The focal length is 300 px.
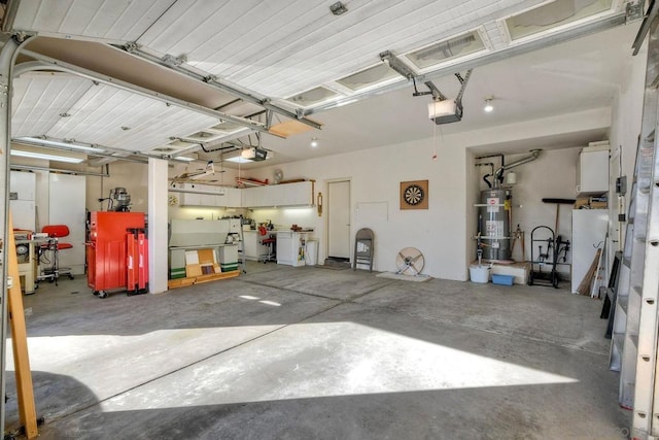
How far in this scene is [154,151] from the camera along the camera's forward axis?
5176mm

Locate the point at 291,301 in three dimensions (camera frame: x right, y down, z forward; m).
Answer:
(-0.58, 1.26, 4.61)

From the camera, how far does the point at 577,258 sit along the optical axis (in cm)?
509

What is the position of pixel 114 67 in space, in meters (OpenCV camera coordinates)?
(-2.03, -1.44, 2.80)

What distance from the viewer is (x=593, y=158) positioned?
191 inches

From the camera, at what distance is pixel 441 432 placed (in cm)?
178

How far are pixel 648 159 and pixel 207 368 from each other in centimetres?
371

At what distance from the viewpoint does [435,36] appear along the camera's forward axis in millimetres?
2033

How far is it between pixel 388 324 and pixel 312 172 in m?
5.76

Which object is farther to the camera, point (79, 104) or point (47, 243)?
point (47, 243)

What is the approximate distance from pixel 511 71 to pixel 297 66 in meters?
2.71

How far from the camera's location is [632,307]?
6.15ft

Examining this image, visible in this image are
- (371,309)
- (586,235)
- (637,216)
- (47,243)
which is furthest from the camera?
(47,243)

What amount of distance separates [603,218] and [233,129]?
19.9 feet

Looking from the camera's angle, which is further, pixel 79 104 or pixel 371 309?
pixel 371 309

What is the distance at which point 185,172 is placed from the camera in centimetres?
890

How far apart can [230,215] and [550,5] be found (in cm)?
953

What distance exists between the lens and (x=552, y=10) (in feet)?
6.73

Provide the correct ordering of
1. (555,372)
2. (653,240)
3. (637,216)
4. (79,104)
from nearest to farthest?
1. (653,240)
2. (637,216)
3. (555,372)
4. (79,104)

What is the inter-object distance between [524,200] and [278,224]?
6.74m

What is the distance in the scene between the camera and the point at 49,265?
653 cm

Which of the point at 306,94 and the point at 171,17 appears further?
the point at 306,94

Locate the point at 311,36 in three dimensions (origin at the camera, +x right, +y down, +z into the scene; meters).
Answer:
(-0.12, -1.23, 1.99)
